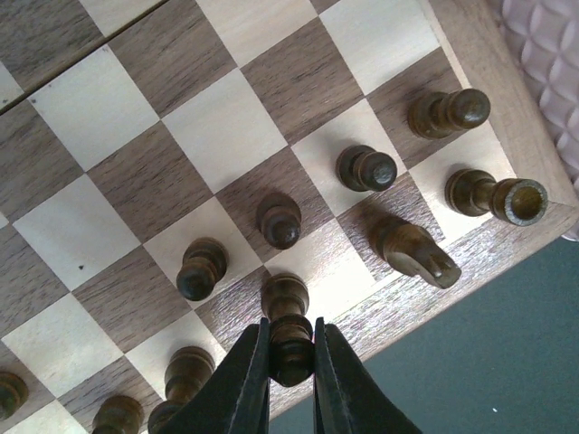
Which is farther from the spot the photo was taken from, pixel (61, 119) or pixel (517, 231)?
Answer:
Pixel (517, 231) is deeper.
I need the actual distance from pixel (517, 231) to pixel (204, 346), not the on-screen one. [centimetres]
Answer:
Looks like 12.5 cm.
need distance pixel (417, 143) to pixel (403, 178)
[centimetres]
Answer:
Roughly 1.3 cm in a straight line.
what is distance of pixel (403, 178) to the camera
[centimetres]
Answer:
Maybe 12.6 cm.
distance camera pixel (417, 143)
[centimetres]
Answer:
Around 12.4 cm.
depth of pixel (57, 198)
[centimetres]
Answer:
It's 11.7 cm away.
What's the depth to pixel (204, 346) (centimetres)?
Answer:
Estimated at 13.1 cm.
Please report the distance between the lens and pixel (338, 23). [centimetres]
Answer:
Its depth is about 11.4 cm.
